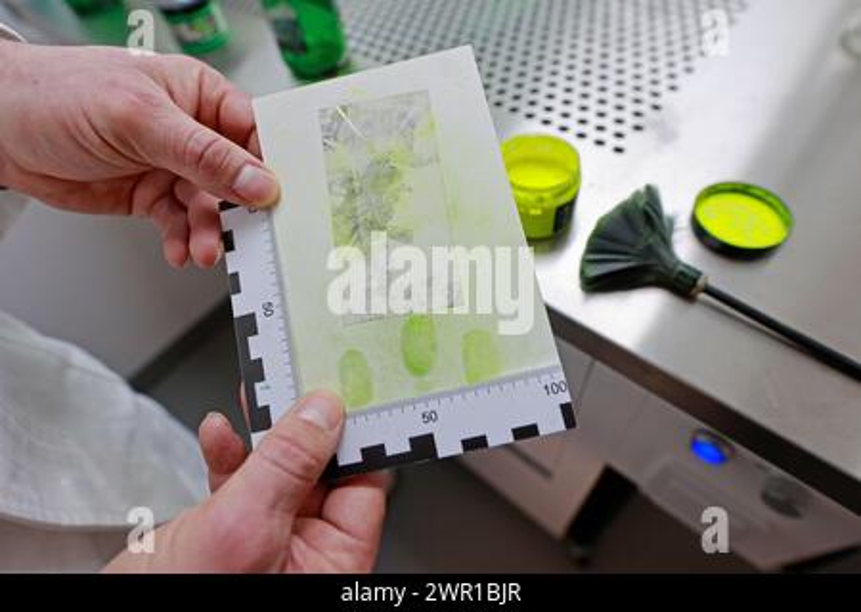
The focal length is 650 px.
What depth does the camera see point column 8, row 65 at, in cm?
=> About 29.5 centimetres
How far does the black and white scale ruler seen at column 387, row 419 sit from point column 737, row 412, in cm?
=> About 13.4 centimetres
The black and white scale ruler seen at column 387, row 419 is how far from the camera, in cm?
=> About 25.0 centimetres
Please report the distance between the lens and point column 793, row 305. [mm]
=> About 268 millimetres
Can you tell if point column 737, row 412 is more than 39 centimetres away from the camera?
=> Nope
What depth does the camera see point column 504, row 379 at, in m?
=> About 0.249 metres
